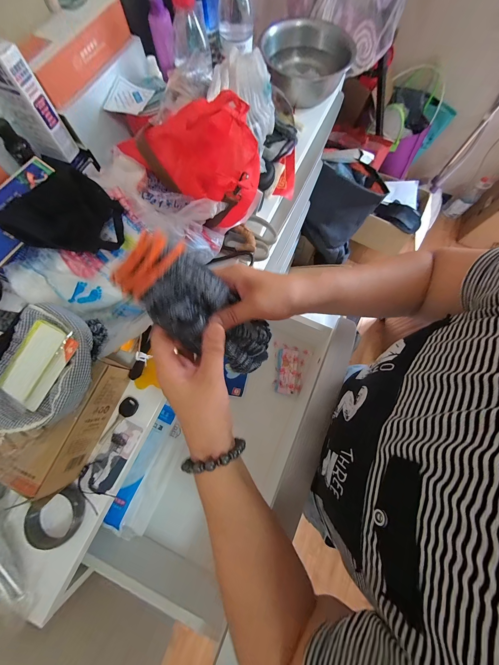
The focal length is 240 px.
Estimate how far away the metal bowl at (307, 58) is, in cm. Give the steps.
Endpoints: (258, 48), (356, 48)
Actual size ≈ 21.9 cm
Size in pixels = 356 − 258 = 98 px
Distance from the camera = focal length × actual size / size in pixels = 240 × 21.9 / 98 = 53.6 cm
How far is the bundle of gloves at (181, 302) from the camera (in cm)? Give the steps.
Endpoints: (132, 249), (258, 368)
Actual size ≈ 17.0 cm
Size in pixels = √((258 − 132)² + (368 − 249)²) = 173 px
Distance from the camera = focal length × actual size / size in pixels = 240 × 17.0 / 173 = 23.6 cm
